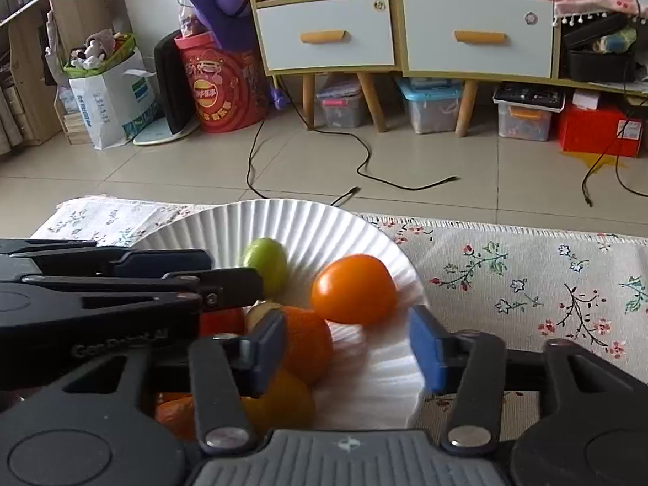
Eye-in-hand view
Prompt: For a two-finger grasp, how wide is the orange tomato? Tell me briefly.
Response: 1.5 inches, roughly.

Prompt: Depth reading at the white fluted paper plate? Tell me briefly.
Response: It's 9.5 inches away.

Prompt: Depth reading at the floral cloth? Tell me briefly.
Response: 8.5 inches.

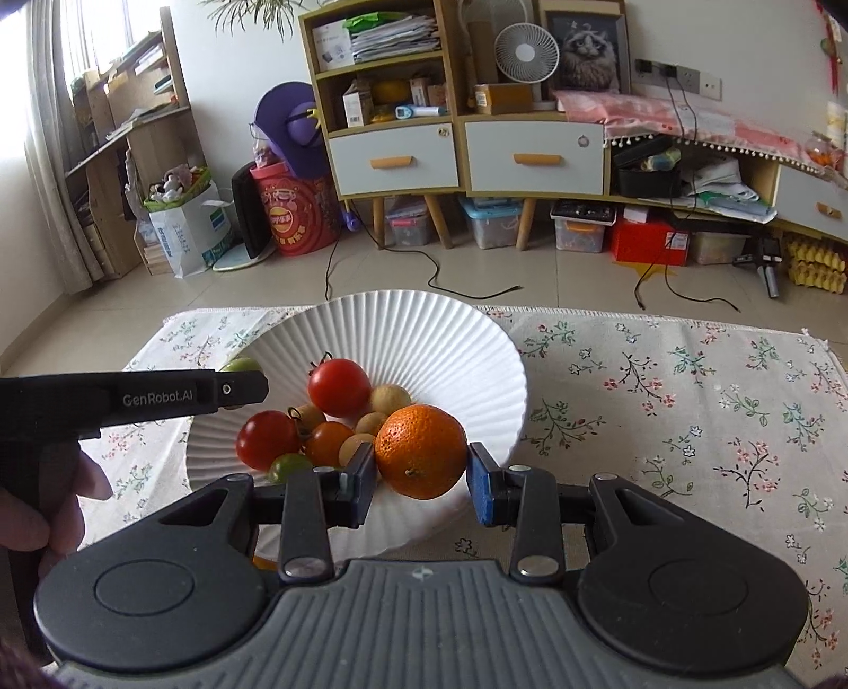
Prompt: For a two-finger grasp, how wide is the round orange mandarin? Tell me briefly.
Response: 1.3 inches, roughly.

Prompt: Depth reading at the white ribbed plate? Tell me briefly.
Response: It's 10.4 inches away.

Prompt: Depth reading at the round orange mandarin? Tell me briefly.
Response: 5.0 inches.

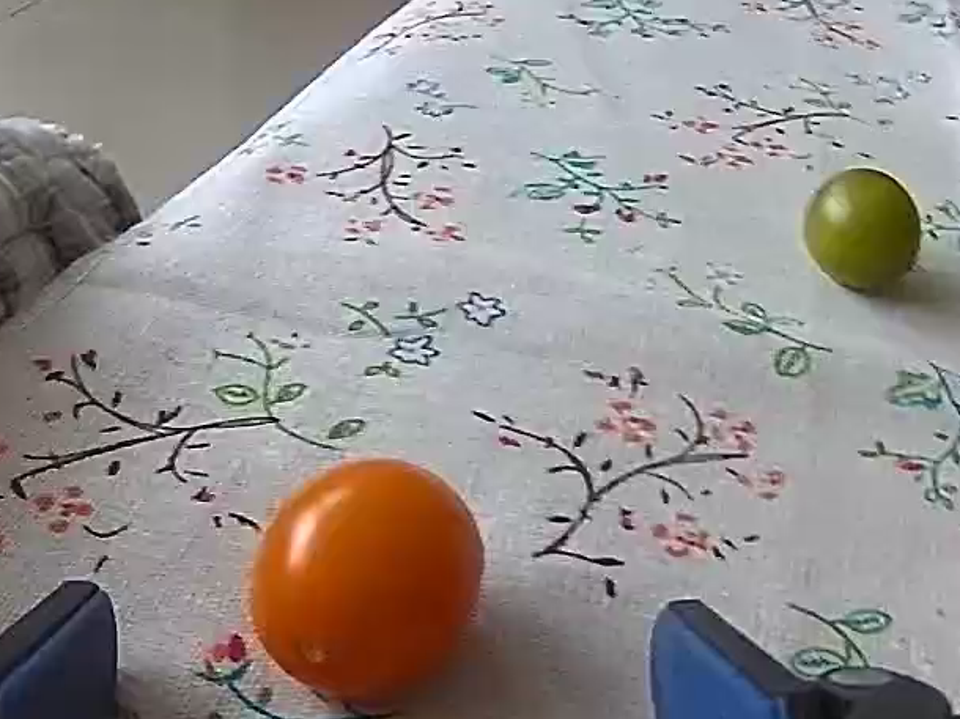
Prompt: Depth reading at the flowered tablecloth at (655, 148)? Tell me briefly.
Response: It's 11.9 inches away.

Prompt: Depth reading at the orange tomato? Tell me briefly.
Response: 5.9 inches.

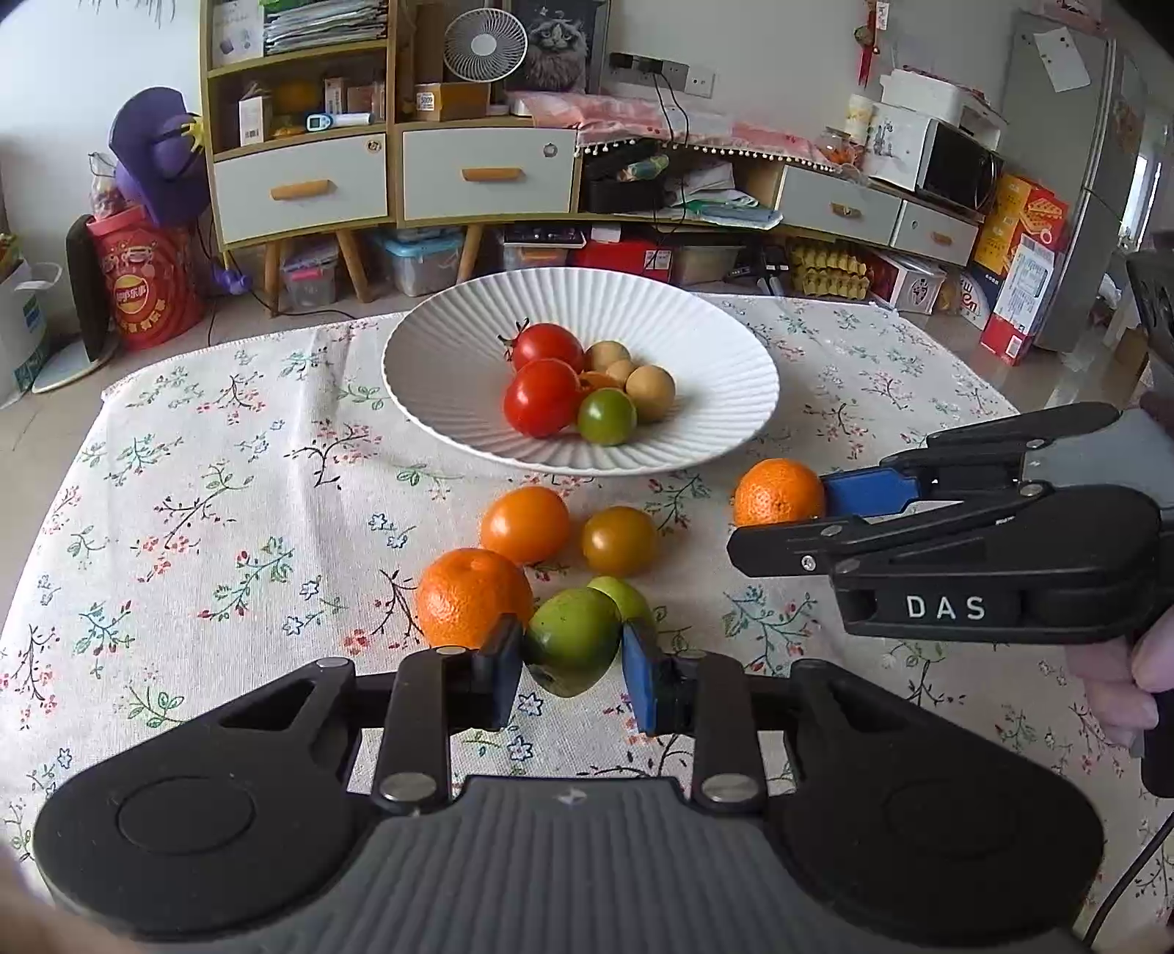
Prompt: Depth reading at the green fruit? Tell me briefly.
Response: It's 5.6 inches away.

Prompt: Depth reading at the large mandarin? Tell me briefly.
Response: 6.9 inches.

